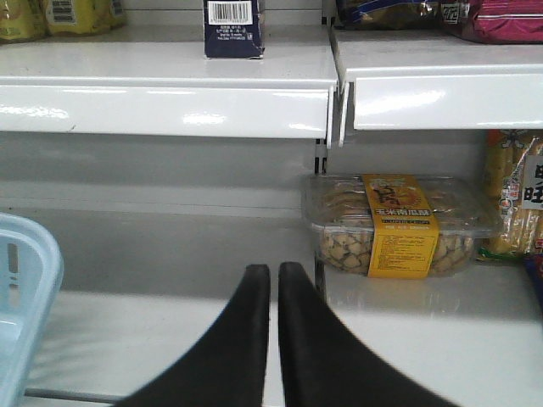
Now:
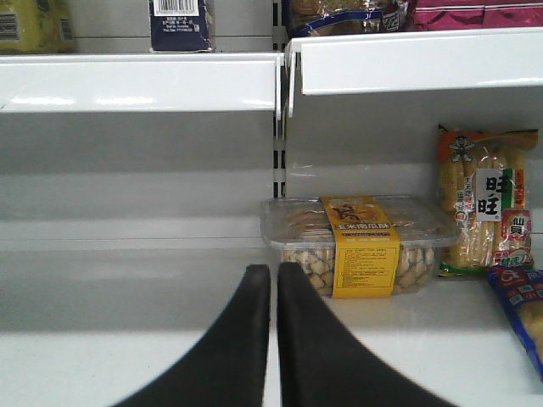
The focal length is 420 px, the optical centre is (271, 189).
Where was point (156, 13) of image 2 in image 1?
[210, 22]
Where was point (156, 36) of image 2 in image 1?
[210, 44]
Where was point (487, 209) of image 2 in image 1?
[533, 197]
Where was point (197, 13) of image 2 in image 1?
[250, 22]
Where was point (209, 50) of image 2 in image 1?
[261, 59]
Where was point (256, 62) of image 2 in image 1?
[310, 91]
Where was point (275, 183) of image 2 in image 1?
[316, 158]
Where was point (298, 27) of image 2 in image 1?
[350, 8]
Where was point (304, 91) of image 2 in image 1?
[355, 126]
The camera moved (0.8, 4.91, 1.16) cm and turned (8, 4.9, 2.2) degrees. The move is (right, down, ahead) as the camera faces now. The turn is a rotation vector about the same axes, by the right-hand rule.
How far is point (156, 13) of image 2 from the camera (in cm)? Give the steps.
In image 1: (210, 22)
Lens distortion: small
Without the rotation = (210, 22) rotated by (-8, -4.9, -2.2) degrees = (171, 88)
Shift in y = 88 - 13 = 75 px
Pixels from centre = 88 - 189 = -101 px
Depth = (focal length · move down - pixels from centre · move ahead) / shift = (420 · 4.91 - (-101) · 1.16) / 75 = (2062.2 - (-117.16)) / 75 = 2179.36 / 75 = 29.1 cm
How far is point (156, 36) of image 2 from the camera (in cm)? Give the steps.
In image 1: (210, 44)
Lens distortion: small
Without the rotation = (210, 44) rotated by (-8, -4.9, -2.2) degrees = (171, 108)
Shift in y = 108 - 36 = 72 px
Pixels from centre = 108 - 189 = -81 px
Depth = (focal length · move down - pixels from centre · move ahead) / shift = (420 · 4.91 - (-81) · 1.16) / 72 = (2062.2 - (-93.96)) / 72 = 2156.16 / 72 = 29.9 cm
